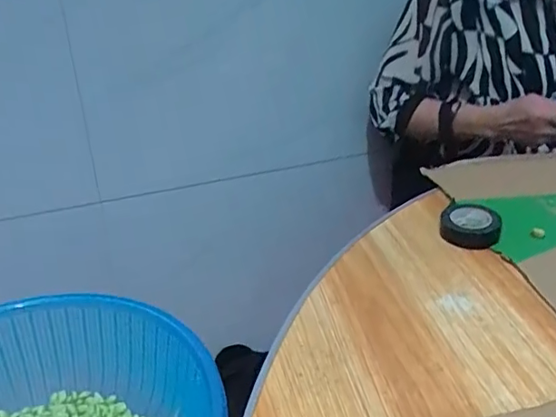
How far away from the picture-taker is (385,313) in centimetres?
46.4

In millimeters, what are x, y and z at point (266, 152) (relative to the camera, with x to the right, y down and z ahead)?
(-23, -110, 1065)

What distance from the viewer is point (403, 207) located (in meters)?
0.630

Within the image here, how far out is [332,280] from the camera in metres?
0.516

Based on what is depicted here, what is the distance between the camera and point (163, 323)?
65.3 cm

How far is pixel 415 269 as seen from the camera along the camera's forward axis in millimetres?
523

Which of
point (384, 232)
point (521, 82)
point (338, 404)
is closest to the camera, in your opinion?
point (338, 404)

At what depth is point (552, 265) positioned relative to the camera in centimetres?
53.0

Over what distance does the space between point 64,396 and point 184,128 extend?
17.80 inches

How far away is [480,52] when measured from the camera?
0.932m

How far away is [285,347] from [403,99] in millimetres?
647

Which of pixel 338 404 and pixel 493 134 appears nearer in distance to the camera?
pixel 338 404

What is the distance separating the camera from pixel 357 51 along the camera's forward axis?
1344 mm

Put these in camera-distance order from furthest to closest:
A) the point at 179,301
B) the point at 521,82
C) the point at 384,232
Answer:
the point at 179,301
the point at 521,82
the point at 384,232

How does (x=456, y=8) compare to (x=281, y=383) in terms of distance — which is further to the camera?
(x=456, y=8)

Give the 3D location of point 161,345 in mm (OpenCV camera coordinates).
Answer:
(-142, 168, 663)

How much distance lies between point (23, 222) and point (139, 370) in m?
0.358

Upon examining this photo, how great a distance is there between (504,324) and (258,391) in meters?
0.218

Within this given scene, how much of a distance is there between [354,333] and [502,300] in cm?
14.4

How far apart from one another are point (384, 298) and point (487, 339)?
0.294 feet

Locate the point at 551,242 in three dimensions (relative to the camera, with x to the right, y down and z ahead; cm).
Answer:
(28.2, 3.5, 56.1)

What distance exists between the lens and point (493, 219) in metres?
0.569

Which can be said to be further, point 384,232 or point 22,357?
point 22,357
